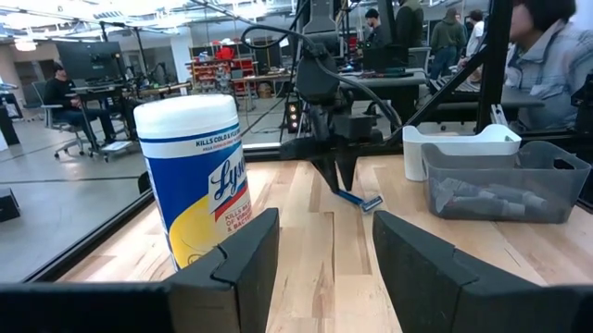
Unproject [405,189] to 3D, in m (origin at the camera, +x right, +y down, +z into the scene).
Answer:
(0.171, 0.032, 0.481)

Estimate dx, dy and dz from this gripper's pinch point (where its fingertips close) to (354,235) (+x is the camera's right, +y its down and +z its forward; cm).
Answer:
(6.0, 6.5, 27.1)

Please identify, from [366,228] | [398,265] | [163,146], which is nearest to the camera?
[398,265]

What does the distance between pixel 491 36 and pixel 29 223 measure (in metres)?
2.905

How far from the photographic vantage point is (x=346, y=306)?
0.929ft

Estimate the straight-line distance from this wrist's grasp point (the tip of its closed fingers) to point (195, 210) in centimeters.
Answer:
20.9

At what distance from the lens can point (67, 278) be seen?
14.04 inches

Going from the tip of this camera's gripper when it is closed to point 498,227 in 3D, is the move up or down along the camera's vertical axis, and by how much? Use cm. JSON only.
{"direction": "down", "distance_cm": 5.4}

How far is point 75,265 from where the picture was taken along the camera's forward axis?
14.68 inches

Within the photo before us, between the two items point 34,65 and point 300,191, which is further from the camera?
point 34,65

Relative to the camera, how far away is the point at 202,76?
3870mm

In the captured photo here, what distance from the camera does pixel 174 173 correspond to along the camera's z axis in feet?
0.918

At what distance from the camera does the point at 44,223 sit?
2.136m

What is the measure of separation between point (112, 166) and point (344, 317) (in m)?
3.352

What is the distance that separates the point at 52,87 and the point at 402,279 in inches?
155.92

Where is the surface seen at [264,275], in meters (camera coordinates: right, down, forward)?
(-0.009, 0.029, 0.081)

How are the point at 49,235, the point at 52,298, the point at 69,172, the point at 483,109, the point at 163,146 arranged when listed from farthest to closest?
the point at 69,172, the point at 49,235, the point at 483,109, the point at 163,146, the point at 52,298

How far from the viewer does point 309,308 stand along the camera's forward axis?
28.5cm

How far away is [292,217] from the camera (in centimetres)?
42.6

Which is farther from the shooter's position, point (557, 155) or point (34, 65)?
point (34, 65)

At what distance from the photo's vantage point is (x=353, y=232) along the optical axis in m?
0.387

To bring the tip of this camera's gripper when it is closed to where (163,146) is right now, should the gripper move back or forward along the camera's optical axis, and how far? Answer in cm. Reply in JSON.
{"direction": "forward", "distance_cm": 16.5}

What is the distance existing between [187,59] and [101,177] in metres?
1.893

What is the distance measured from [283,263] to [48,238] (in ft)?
7.585

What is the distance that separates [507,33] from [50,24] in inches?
193.19

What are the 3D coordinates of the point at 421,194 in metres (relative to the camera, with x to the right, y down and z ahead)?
(0.188, 0.039, 0.461)
